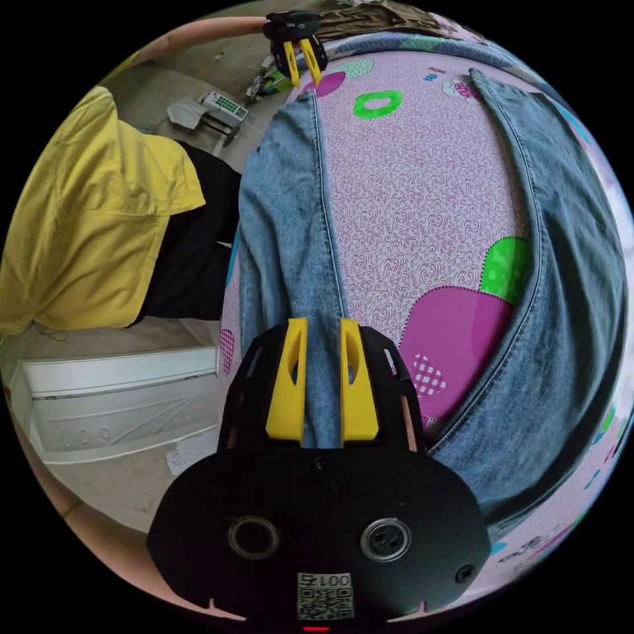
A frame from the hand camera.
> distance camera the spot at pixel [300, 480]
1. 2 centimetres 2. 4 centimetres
2
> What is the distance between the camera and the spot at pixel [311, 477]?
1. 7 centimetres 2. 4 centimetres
2
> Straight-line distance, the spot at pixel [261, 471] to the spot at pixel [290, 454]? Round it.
1 centimetre
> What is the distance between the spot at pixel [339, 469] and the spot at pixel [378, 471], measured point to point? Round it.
1 centimetre
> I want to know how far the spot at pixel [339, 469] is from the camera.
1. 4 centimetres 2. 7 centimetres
1
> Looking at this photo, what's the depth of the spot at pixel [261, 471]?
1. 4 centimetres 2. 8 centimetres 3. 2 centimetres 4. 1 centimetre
1
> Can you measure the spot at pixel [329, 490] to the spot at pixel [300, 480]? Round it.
1 centimetre
